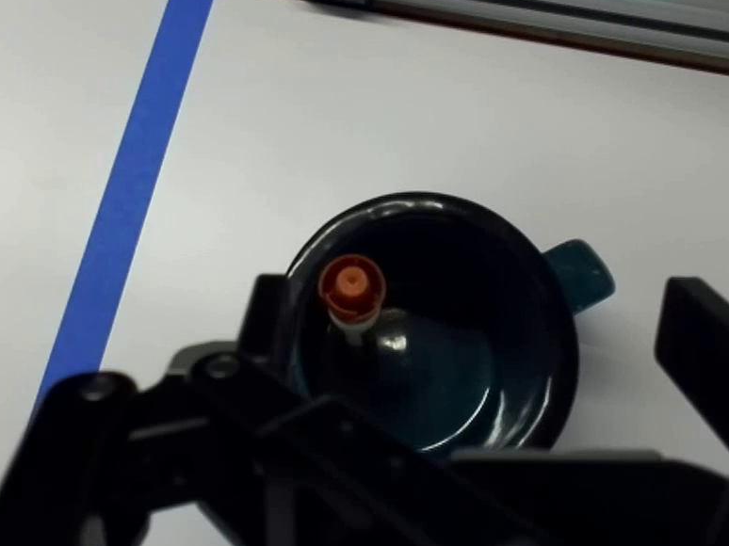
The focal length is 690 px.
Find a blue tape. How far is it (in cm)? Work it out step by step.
Location: (97, 289)
Opposite edges: (104, 187), (149, 202)
Size in pixels = sqrt((149 - 104)^2 + (202 - 187)^2) = 47 px
Real size: about 2.4 cm
Distance = focal length * real size / size in pixels = 690 * 2.4 / 47 = 35.2 cm
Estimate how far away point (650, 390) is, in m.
0.313
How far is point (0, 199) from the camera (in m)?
0.340
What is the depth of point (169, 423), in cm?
11.1
